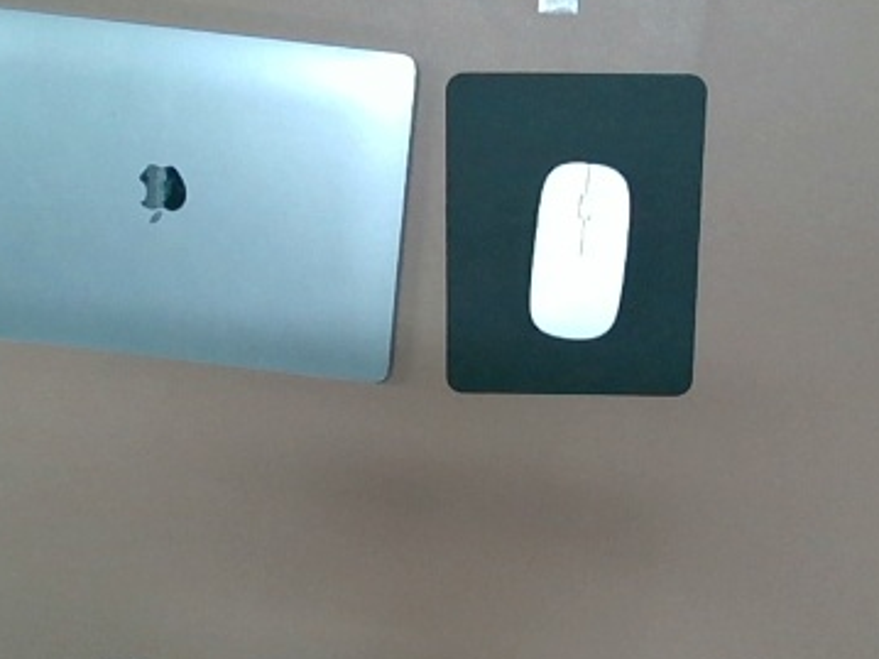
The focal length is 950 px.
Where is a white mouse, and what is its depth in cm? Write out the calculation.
Location: (581, 251)
Edge pixels: (571, 340), (589, 162)
Apparent size = √((589 - 571)² + (340 - 162)²) = 179 px
Real size ≈ 11.6 cm
Distance from the camera = focal length × real size / apparent size = 950 × 11.6 / 179 = 61.6 cm
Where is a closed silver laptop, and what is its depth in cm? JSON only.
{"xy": [165, 187], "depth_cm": 60.3}
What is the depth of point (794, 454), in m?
0.641
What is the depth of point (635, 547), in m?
0.657
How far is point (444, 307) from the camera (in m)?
0.625
